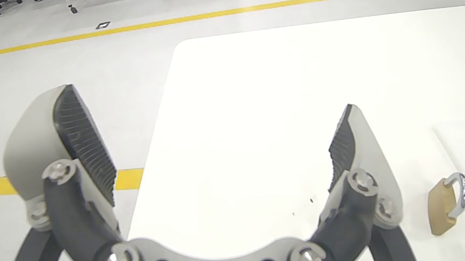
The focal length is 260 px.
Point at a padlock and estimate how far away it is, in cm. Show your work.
Pixel: (447, 207)
Endpoints: (448, 177), (448, 230)
Size in pixels = 230 − 177 = 53 px
Physical size ≈ 4.7 cm
Distance from the camera = focal length × physical size ÷ size in pixels = 260 × 4.7 ÷ 53 = 23.1 cm
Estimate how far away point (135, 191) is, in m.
1.09
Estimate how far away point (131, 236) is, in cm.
28.1
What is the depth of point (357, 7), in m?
1.87
